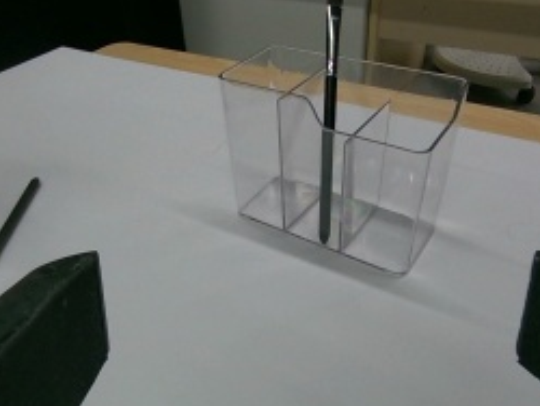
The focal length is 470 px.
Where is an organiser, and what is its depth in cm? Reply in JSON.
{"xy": [398, 102], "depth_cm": 27.8}
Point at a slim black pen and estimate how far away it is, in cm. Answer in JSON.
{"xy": [329, 76], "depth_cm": 28.0}
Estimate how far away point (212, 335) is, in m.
0.256
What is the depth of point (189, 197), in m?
0.356
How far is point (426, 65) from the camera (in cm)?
194.7
